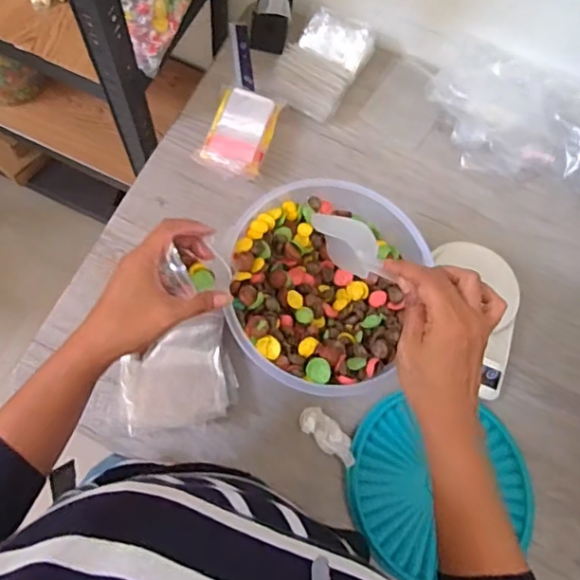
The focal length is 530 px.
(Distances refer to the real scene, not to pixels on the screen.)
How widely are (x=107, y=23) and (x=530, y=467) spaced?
2.314 ft

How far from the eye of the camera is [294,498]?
65.6cm

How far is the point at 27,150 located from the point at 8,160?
61 mm

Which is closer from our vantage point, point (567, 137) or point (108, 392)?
point (108, 392)

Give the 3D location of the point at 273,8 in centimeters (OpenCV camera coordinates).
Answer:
(-2.3, -40.3, 69.3)

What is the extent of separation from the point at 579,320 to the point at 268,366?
454 mm

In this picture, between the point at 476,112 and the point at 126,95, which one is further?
the point at 476,112

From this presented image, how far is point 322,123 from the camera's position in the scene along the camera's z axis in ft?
2.493

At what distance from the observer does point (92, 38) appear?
552 millimetres

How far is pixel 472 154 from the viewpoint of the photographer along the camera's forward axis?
0.772m

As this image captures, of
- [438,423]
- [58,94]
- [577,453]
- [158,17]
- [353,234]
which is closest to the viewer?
[438,423]

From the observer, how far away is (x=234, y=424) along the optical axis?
66.1 centimetres

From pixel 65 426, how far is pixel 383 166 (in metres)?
0.539

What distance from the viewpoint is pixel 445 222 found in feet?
2.520

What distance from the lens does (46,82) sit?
98.3 cm

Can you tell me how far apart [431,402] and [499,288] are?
0.311m

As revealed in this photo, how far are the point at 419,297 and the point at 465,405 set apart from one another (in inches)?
3.45

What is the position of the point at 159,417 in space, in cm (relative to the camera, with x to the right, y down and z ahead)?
(-14.9, 13.7, 62.7)

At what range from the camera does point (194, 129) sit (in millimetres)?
747

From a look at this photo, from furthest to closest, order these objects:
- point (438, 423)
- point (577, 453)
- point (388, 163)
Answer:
point (388, 163) > point (577, 453) > point (438, 423)

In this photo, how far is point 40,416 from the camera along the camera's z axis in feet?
1.323

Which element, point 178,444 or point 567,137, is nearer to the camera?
point 178,444

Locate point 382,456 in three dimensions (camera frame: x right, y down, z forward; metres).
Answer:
(0.104, 0.182, 0.669)
